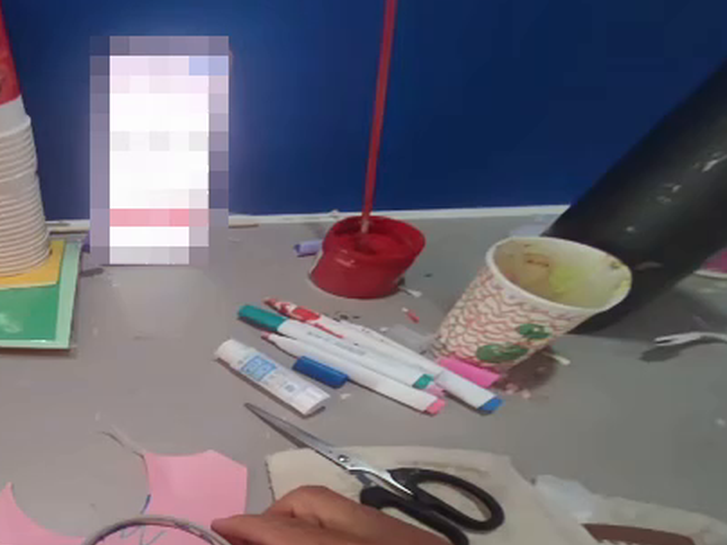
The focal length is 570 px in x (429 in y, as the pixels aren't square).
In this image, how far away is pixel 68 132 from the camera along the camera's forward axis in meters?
0.389

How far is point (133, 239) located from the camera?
460mm

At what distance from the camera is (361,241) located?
0.471m

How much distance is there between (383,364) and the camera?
1.276ft

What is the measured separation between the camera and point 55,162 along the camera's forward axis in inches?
15.08

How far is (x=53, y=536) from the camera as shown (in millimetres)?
222

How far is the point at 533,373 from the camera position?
1.471 feet

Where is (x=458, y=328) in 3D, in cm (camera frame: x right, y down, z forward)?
(5.6, 4.6, 41.8)

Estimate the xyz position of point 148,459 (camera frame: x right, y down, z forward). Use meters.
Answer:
(-0.097, 0.123, 0.283)

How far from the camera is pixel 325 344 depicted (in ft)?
1.312

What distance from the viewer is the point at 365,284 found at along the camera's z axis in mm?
468

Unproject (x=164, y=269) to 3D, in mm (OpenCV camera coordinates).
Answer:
(-131, -13, 436)
